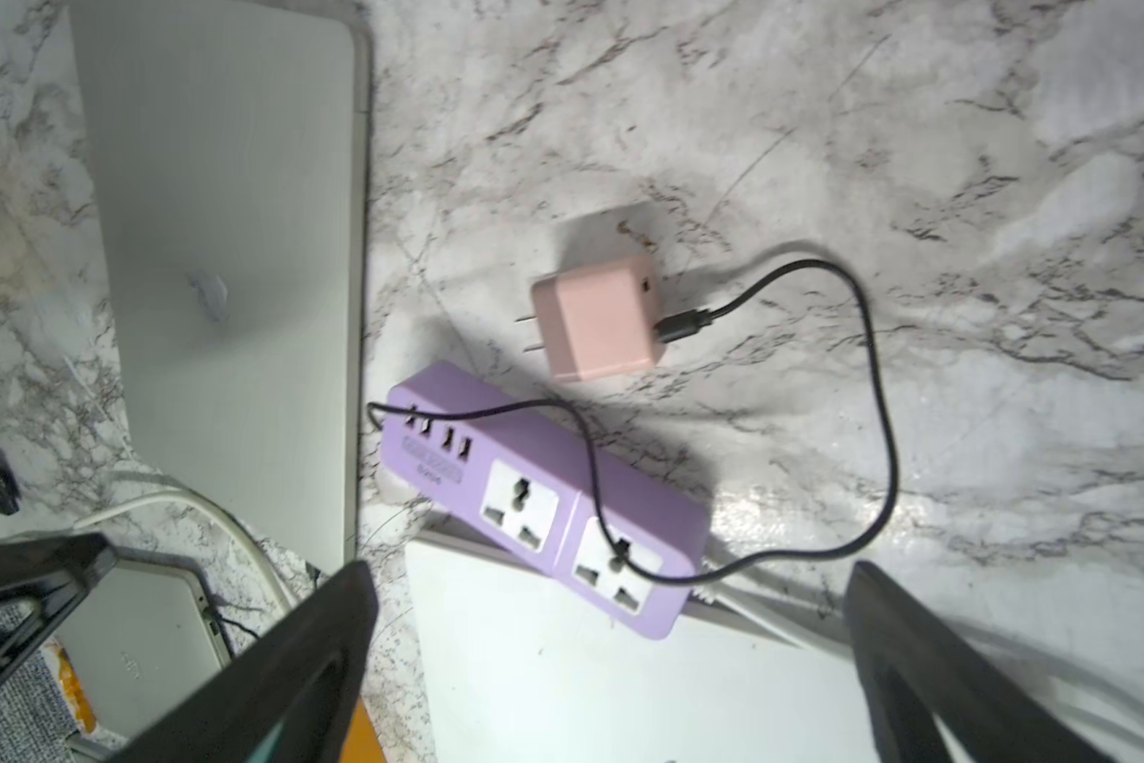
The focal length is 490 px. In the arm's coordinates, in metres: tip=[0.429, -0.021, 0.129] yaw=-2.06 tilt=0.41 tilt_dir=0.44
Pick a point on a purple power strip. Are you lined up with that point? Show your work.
Purple power strip: at (536, 498)
Going straight down, the gripper lands at: (709, 384)
Offset right in the image ≈ -0.069 m
Offset up in the image ≈ -0.049 m
Image right, in the arm's axes = (cos(yaw), sin(yaw)) = (cos(-2.06), sin(-2.06)) = (-0.470, -0.883)
Image up, in the arm's axes = (-sin(yaw), cos(yaw)) = (0.883, -0.470)
Move = offset right · image right + offset up · image up = -0.069 · (-0.470, -0.883) + (-0.049) · (0.883, -0.470) = (-0.011, 0.084) m
Goal = tip + move = (0.429, -0.021) + (-0.011, 0.084) = (0.418, 0.063) m
Length of the move = √((-0.011)² + 0.084²) = 0.085 m
Lined up (within 0.02 m)? 0.085 ≥ 0.02, so no
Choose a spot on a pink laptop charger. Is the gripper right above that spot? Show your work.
Pink laptop charger: at (601, 323)
Going straight down, the gripper lands at: (709, 384)
Offset right in the image ≈ -0.038 m
Offset up in the image ≈ 0.027 m
Image right, in the arm's axes = (cos(yaw), sin(yaw)) = (cos(-2.06), sin(-2.06)) = (-0.470, -0.883)
Image up, in the arm's axes = (-sin(yaw), cos(yaw)) = (0.883, -0.470)
Move = offset right · image right + offset up · image up = -0.038 · (-0.470, -0.883) + 0.027 · (0.883, -0.470) = (0.042, 0.021) m
Goal = tip + move = (0.429, -0.021) + (0.042, 0.021) = (0.471, 0.000) m
Length of the move = √(0.042² + 0.021²) = 0.047 m
Lined up (within 0.02 m)? 0.047 ≥ 0.02, so no
